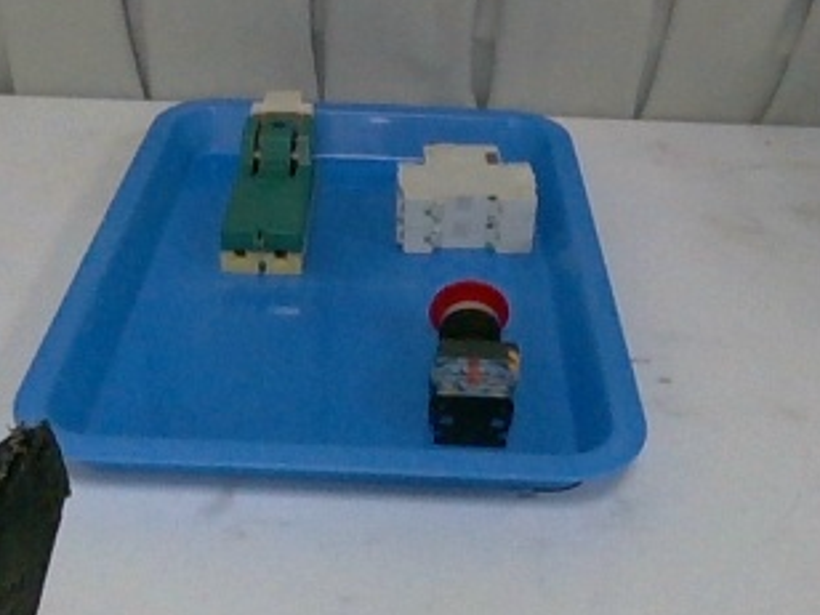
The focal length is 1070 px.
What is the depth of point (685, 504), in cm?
44.8
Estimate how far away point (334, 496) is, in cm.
44.5
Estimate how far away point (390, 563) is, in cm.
41.6
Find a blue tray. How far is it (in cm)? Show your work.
Location: (182, 366)
Edges: (75, 280), (613, 304)
Size in pixels = √((613 - 75)² + (304 - 280)²) = 539 px
Actual size ≈ 26.1 cm
Distance from the camera = focal length × actual size / size in pixels = 1070 × 26.1 / 539 = 51.8 cm
